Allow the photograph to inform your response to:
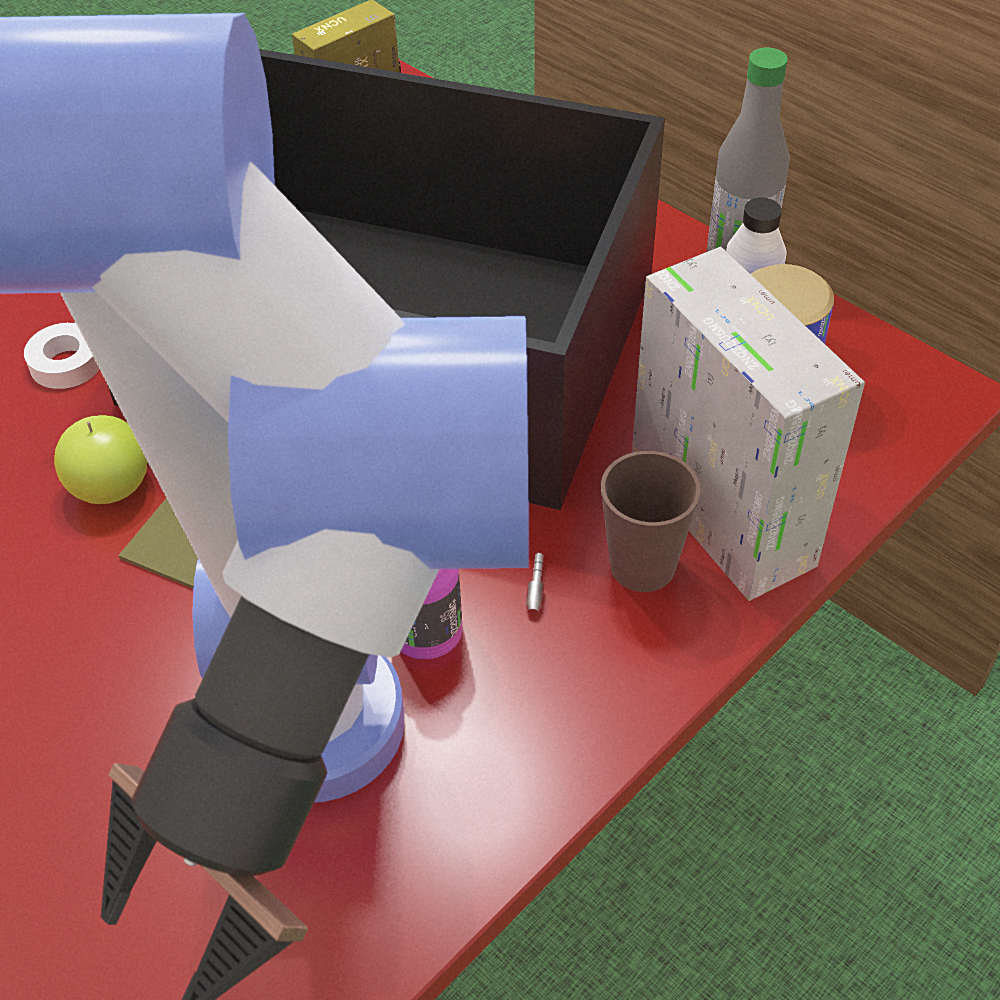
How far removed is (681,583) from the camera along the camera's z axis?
1.048 metres

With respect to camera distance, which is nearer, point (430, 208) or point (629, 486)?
point (629, 486)

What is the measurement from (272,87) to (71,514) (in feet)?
1.421

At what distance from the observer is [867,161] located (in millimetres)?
1505

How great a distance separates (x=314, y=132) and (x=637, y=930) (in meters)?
1.025

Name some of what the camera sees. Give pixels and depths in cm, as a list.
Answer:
- box [744,416]: 93.1 cm

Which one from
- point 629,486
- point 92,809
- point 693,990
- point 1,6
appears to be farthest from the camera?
point 1,6

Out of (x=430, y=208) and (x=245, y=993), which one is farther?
(x=430, y=208)

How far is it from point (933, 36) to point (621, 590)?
2.294 ft

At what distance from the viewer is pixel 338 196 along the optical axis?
1.318 meters

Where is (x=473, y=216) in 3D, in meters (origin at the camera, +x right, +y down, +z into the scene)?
(-0.025, -0.265, 1.284)

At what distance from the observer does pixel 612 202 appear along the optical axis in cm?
122.1

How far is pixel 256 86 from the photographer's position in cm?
49.7

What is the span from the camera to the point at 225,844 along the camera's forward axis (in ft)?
1.611

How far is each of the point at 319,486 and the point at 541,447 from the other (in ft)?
1.922

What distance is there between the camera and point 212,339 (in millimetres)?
469

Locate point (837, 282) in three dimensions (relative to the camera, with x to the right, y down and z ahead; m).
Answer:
(0.402, -0.259, 1.640)

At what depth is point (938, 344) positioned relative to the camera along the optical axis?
158.4 centimetres
